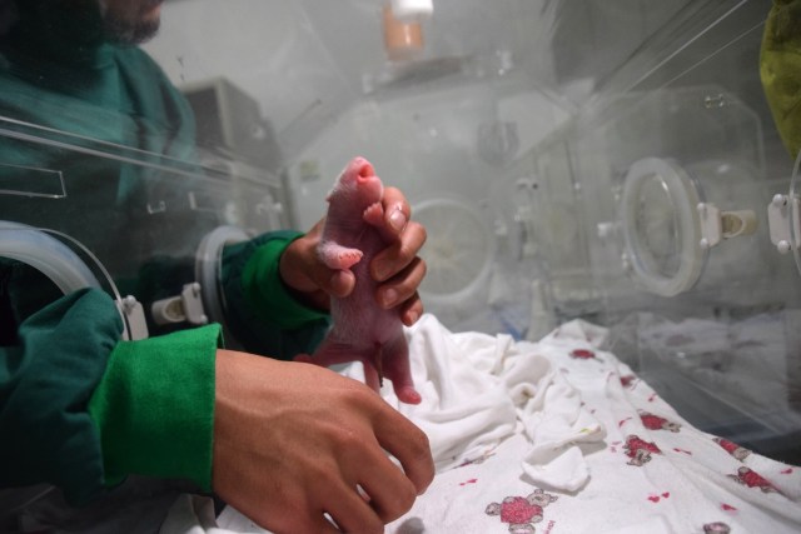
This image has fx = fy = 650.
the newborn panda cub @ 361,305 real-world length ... 170 millimeters
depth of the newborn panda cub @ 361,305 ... 485 millimeters
